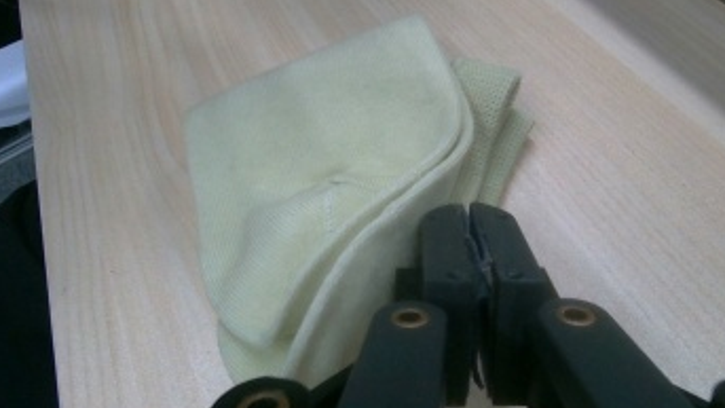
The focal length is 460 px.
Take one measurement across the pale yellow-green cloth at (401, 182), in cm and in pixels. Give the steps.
Actual size ≈ 9.8 cm
Opposite edges: (203, 264), (527, 131)
Size in pixels = √((527 - 203)² + (264 - 131)²) = 350 px
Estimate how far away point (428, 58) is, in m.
0.120
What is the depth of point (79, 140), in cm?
17.5
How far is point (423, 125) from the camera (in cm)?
11.0
